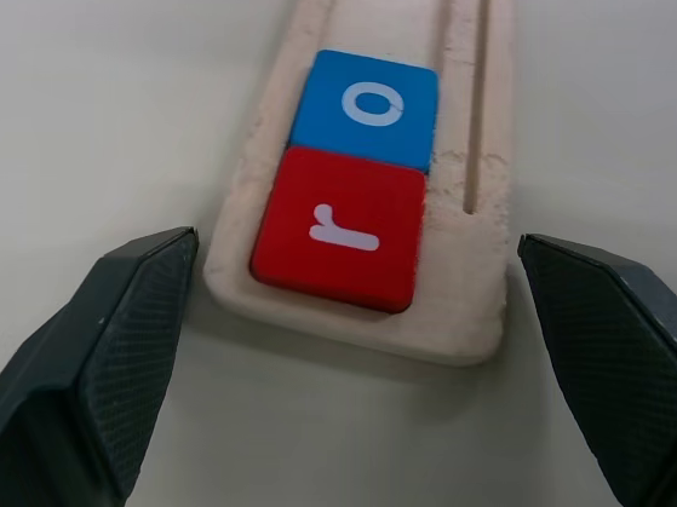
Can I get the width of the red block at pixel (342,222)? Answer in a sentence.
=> The estimated width of the red block at pixel (342,222) is 3 cm.
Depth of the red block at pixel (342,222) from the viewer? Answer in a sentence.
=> Measured from the camera, the red block at pixel (342,222) is 9 cm away.
